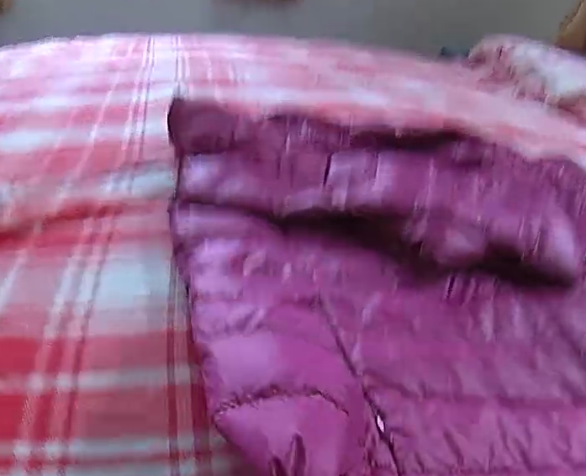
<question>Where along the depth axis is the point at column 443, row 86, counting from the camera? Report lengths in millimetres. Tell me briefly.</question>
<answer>1107 millimetres or so.</answer>
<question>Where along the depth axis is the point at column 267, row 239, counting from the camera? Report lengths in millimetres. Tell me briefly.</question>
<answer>311 millimetres or so.</answer>
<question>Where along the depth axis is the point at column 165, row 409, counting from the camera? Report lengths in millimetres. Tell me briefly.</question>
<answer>219 millimetres or so.</answer>
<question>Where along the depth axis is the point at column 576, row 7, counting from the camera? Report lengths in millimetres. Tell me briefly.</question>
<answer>1491 millimetres or so.</answer>
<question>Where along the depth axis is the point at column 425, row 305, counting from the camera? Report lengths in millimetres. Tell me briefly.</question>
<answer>281 millimetres or so.</answer>
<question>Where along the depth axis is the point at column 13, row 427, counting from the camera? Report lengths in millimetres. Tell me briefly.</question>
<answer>196 millimetres or so.</answer>
